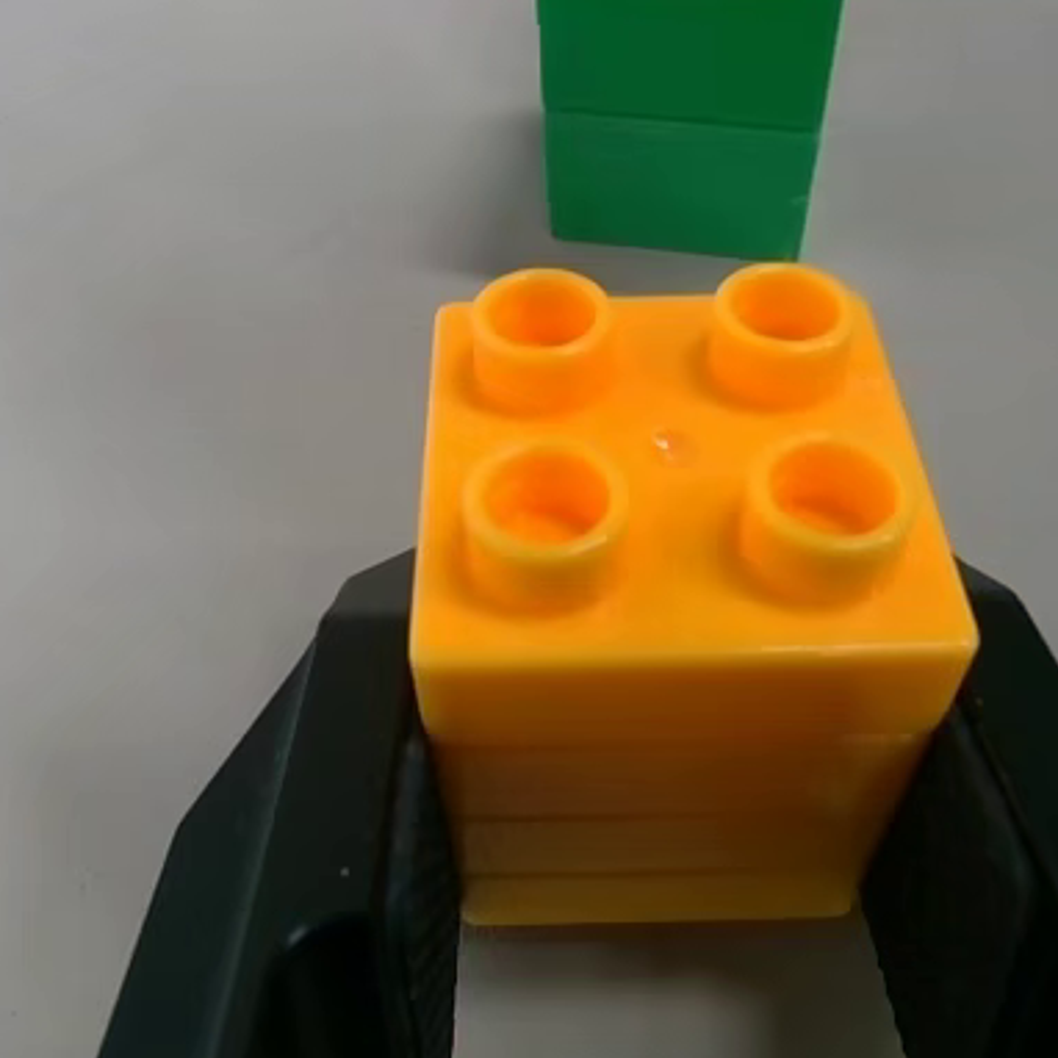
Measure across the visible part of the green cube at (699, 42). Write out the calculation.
Physical size ≈ 2.5 cm
Endpoints: (538, 25), (833, 57)
Apparent size = √((833 - 538)² + (57 - 25)²) = 297 px
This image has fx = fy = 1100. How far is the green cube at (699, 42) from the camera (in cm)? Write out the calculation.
Distance from the camera = focal length × physical size / apparent size = 1100 × 2.5 / 297 = 9.3 cm
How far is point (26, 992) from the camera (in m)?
0.070
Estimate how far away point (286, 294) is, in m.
0.109
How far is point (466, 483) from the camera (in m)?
0.065
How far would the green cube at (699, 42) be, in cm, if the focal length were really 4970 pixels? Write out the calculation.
Distance from the camera = focal length × physical size / apparent size = 4970 × 2.5 / 297 = 41.8 cm
